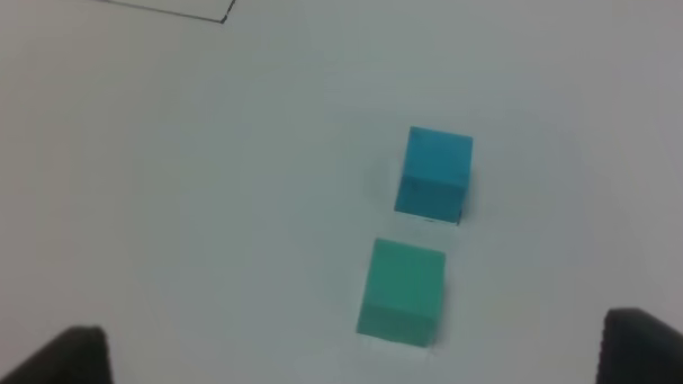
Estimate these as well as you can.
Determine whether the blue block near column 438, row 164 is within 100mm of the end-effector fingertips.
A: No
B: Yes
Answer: A
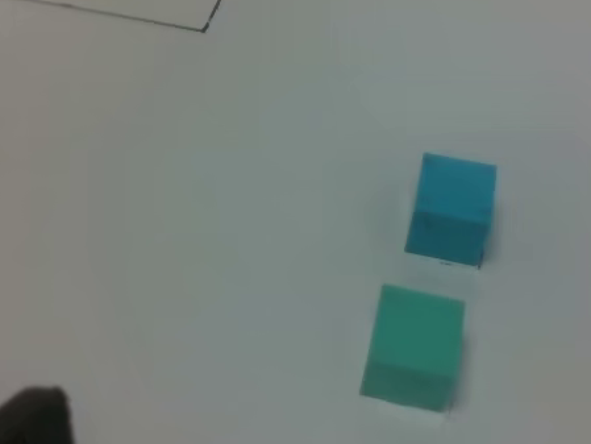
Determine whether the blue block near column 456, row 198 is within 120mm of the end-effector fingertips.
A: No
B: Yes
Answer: A
